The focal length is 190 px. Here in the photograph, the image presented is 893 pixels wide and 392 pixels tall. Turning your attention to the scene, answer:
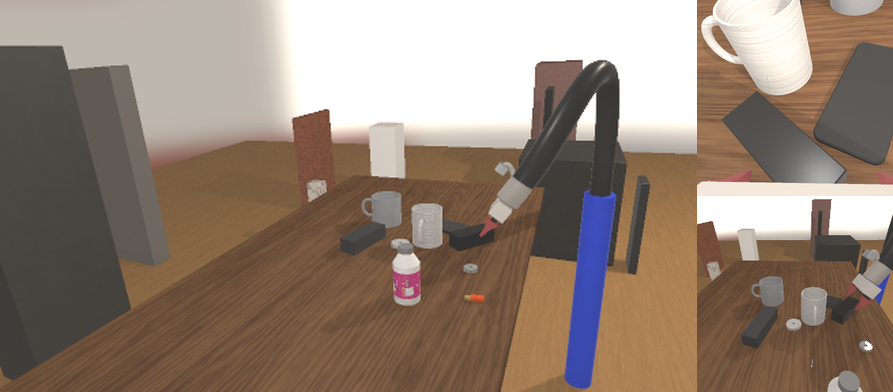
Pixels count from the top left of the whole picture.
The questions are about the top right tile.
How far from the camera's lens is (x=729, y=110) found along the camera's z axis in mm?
238

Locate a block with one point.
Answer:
[781, 145]

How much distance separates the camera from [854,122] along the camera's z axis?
0.603 ft

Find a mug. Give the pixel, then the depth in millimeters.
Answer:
(764,41), 168 millimeters

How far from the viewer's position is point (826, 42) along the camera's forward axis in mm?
271

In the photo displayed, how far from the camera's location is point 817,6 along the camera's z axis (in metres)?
0.33

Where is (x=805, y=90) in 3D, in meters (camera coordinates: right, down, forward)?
(0.013, -0.010, 0.230)

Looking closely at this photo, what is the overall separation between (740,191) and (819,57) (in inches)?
8.19

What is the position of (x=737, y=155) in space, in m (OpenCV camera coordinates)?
(-0.059, 0.060, 0.202)

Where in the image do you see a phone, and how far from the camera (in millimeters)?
(866, 103), 193 millimeters

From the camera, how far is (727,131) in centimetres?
22.1

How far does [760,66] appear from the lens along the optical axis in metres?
0.19

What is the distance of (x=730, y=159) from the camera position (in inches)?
7.90

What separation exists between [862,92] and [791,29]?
3.94 inches

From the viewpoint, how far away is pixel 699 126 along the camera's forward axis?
9.22 inches
